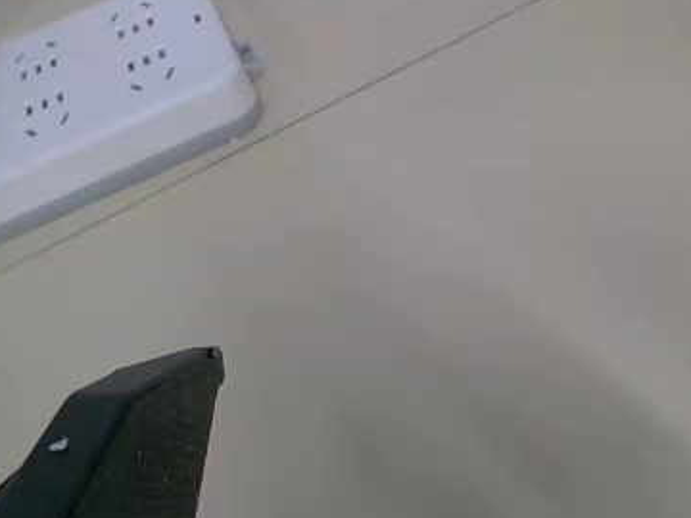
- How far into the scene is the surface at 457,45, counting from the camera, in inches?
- 11.5 in, roughly.
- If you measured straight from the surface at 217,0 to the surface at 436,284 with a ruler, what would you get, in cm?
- Approximately 19.4 cm.
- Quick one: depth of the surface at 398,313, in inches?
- Close to 8.7 in.
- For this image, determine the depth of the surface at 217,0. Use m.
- Close to 0.349 m.
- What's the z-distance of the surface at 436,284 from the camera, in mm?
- It's roughly 224 mm from the lens.
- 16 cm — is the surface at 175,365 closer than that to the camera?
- Yep.
